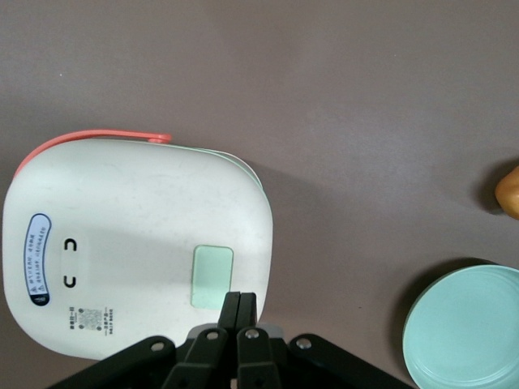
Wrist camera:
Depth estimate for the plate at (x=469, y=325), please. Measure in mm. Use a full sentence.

Relative to the camera, the plate at (x=469, y=325) sits at a depth of 405 mm.

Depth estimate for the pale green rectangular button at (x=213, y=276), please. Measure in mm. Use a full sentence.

Relative to the camera, the pale green rectangular button at (x=213, y=276) sits at a depth of 206 mm.

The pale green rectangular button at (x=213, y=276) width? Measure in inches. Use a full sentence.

From the image, the width of the pale green rectangular button at (x=213, y=276) is estimated at 1.0 in.

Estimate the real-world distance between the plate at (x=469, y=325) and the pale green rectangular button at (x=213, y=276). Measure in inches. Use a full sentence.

The plate at (x=469, y=325) and the pale green rectangular button at (x=213, y=276) sit about 15.0 in from each other.

